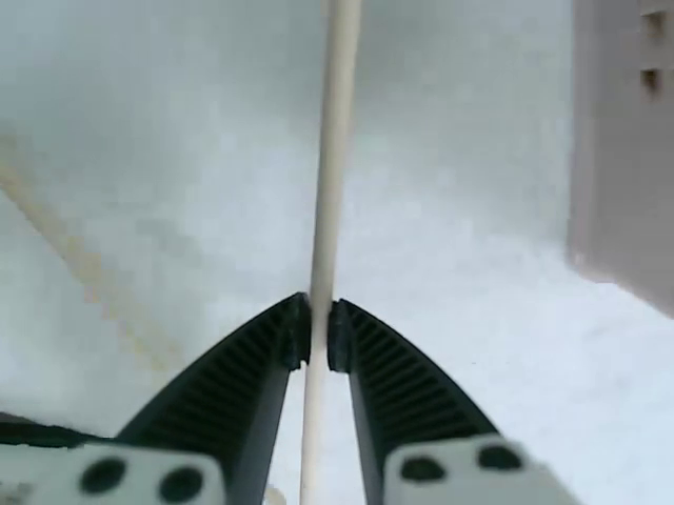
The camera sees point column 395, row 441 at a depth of 9 cm.
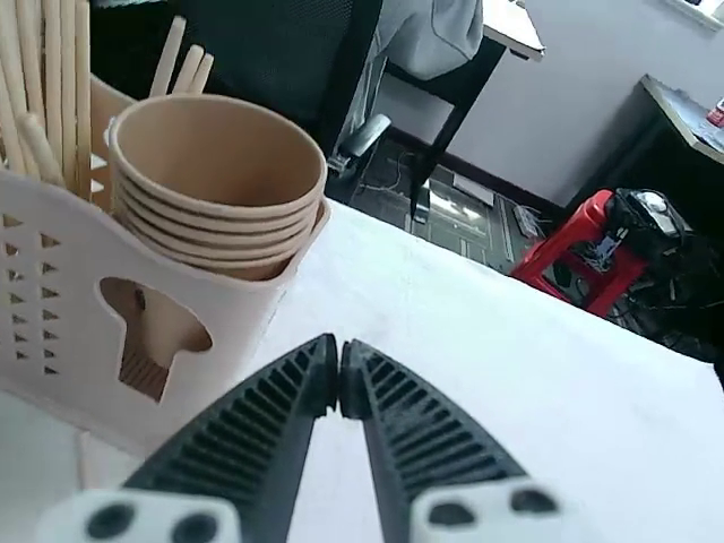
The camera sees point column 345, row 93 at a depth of 62 cm.
